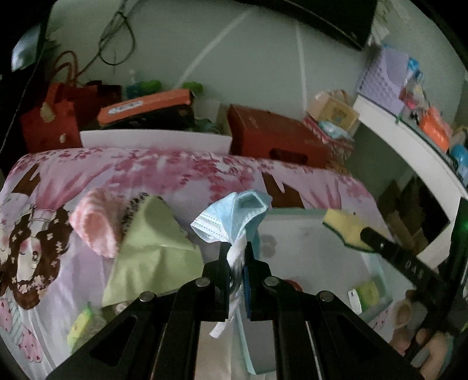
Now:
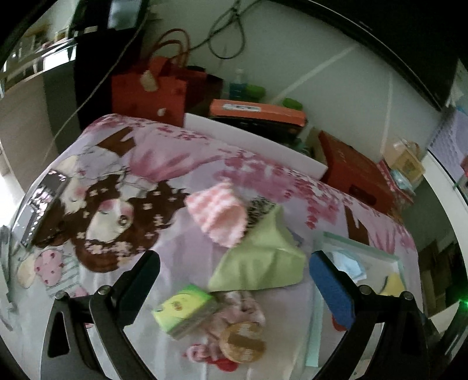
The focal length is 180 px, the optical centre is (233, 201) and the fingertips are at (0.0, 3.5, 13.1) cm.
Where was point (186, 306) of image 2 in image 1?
[79, 326]
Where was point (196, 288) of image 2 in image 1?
[89, 306]
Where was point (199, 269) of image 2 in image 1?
[94, 286]
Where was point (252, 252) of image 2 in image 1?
[136, 256]
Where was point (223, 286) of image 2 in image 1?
[112, 299]
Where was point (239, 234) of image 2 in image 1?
[112, 241]
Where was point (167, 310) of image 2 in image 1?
[71, 331]
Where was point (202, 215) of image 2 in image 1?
[81, 231]
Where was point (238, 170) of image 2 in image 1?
[127, 172]
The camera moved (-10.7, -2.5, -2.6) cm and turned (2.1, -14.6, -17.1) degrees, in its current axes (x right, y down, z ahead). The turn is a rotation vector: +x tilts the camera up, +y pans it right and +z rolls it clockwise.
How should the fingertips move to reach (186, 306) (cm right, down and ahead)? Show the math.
Same point in image 1: (79, 326)
Lens distortion: too large to triangulate
Depth by eye ~ 15.4 cm
Right of the camera ~ -4.6 cm
Down from the camera ~ 10.6 cm
From the fingertips = (right, down, depth) - fingertips = (-4.6, 10.6, 15.4) - (0.0, 3.5, 13.1) = (-4.6, 7.1, 2.3) cm
Between the fingers? no
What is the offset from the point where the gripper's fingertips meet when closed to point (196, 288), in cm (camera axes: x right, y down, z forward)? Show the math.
Same point in image 1: (89, 306)
Lens distortion: too large to triangulate
Depth by eye ~ 17.9 cm
Right of the camera ~ -4.1 cm
Down from the camera ~ 9.7 cm
From the fingertips = (right, down, depth) - fingertips = (-4.1, 9.7, 17.9) - (0.0, 3.5, 13.1) = (-4.1, 6.2, 4.8) cm
Between the fingers? no
